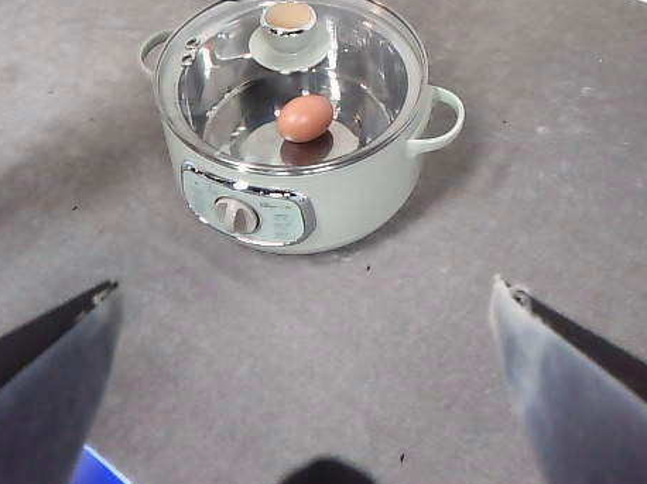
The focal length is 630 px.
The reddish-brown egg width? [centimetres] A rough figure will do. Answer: approx. 5 centimetres
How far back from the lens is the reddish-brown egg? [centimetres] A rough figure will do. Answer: approx. 59 centimetres
